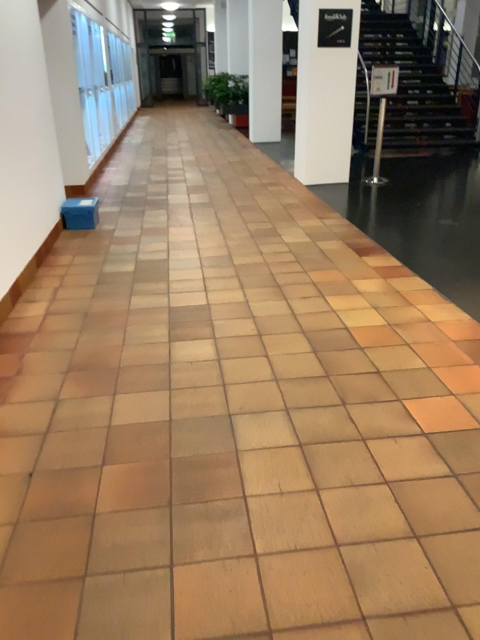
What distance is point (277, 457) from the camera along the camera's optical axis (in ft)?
6.64

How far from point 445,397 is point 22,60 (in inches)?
147

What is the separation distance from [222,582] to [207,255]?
10.1ft

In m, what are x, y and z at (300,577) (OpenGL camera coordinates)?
(0.18, -0.76, -1.54)

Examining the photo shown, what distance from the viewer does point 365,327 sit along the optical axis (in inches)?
120

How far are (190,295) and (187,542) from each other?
81.4 inches

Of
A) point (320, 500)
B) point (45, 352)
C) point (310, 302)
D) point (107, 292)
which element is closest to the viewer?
point (320, 500)

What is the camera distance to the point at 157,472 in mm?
1969

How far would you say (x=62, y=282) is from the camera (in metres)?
3.80

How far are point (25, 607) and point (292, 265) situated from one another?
3.05 metres

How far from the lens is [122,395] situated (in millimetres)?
2455

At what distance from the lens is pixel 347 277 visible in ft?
12.5

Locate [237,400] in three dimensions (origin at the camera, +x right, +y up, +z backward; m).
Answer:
(-0.01, -0.39, -2.40)

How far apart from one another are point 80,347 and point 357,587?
1917mm

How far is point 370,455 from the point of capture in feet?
6.64

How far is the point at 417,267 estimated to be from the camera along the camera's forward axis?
4.01m

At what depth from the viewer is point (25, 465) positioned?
202 centimetres

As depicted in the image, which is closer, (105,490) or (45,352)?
(105,490)

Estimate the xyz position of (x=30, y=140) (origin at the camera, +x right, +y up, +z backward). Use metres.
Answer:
(-1.61, 1.33, -4.12)

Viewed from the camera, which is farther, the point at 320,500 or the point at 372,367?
the point at 372,367

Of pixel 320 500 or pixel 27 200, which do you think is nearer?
pixel 320 500

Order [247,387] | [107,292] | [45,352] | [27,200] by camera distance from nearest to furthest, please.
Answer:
[247,387]
[45,352]
[107,292]
[27,200]

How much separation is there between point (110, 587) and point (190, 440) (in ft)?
2.31
